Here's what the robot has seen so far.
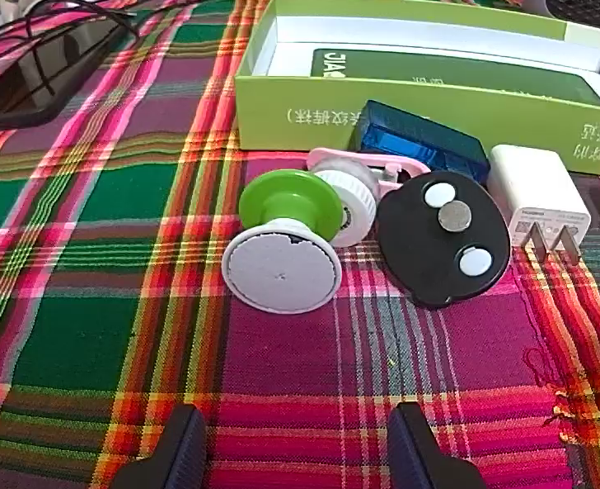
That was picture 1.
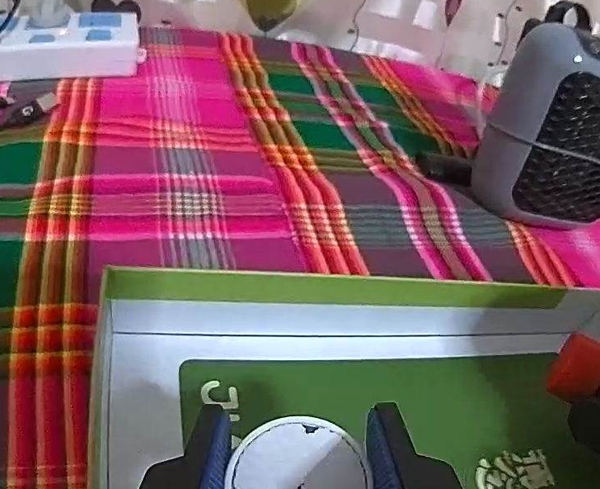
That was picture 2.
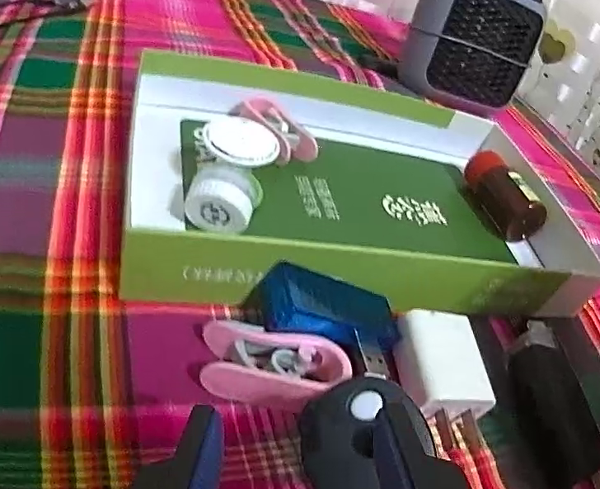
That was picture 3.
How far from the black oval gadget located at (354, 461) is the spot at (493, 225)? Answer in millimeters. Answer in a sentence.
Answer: That's roughly 200 millimeters.
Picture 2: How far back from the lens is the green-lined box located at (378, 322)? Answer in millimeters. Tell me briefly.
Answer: Estimated at 201 millimeters.
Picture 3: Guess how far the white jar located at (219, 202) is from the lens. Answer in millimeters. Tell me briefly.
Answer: Close to 192 millimeters.
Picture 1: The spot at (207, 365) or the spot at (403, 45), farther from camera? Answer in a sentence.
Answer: The spot at (403, 45) is deeper.
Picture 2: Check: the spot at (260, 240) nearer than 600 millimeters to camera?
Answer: Yep
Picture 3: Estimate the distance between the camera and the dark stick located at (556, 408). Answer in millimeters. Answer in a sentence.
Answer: It's 174 millimeters away.
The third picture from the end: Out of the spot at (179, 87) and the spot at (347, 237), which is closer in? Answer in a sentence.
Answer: The spot at (347, 237) sits closer.
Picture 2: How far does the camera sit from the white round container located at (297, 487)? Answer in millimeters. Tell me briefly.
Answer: Roughly 95 millimeters.
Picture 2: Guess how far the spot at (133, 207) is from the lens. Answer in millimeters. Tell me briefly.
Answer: About 232 millimeters from the camera.
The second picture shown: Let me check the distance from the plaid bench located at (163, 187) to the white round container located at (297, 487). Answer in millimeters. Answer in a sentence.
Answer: It's about 182 millimeters.
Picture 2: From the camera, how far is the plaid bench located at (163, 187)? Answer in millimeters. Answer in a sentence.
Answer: Its depth is about 245 millimeters.
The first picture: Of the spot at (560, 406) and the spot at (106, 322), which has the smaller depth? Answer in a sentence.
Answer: That would be the spot at (560, 406).
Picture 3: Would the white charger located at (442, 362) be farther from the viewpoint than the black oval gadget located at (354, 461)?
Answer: Yep
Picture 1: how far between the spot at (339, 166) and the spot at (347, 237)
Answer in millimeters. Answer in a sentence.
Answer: The distance is about 24 millimeters.
